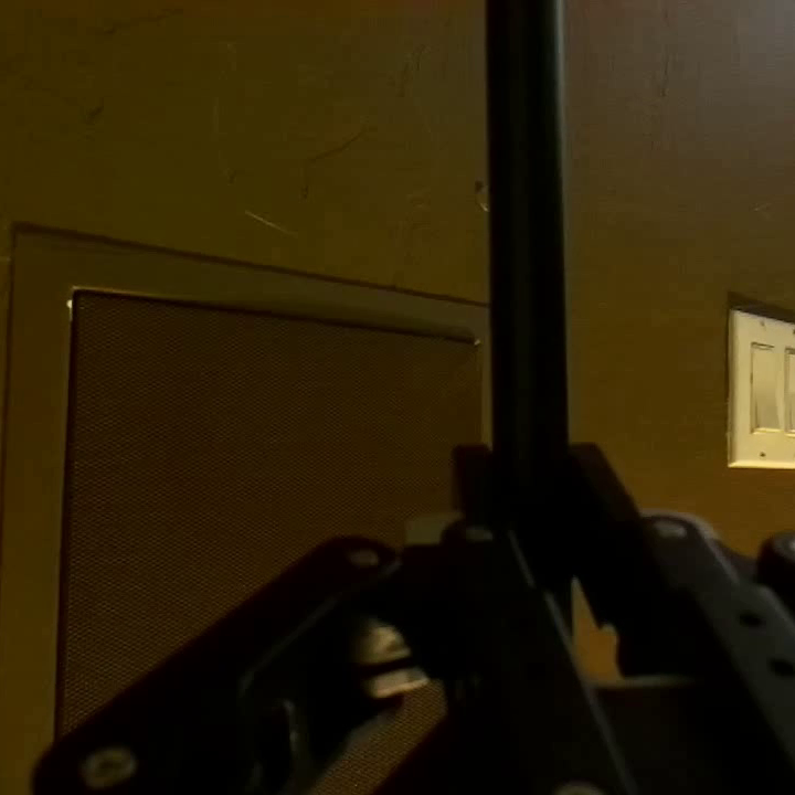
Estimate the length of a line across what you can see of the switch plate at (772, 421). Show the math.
Actual span ≈ 11.4 cm
Edges: (773, 319), (773, 467)
Apparent span = 467 - 319 = 148 px
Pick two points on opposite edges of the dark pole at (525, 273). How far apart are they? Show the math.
Actual span ≈ 1.3 cm
Edges: (490, 274), (563, 272)
Apparent span = sqrt((563 - 490)^2 + (274 - 272)^2) = 73 px
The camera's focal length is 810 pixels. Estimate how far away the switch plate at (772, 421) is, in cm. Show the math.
Distance = focal length * actual span / apparent span = 810 * 11.4 / 148 = 62.4 cm
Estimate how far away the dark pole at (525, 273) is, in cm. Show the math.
Distance = focal length * actual span / apparent span = 810 * 1.3 / 73 = 14.4 cm
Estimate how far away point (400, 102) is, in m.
0.418
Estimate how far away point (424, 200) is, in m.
0.429
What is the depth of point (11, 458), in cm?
30.8
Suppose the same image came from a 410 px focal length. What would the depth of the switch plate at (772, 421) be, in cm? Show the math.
Distance = focal length * actual span / apparent span = 410 * 11.4 / 148 = 31.6 cm
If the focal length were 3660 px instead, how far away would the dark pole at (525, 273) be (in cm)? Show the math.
Distance = focal length * actual span / apparent span = 3660 * 1.3 / 73 = 65.2 cm
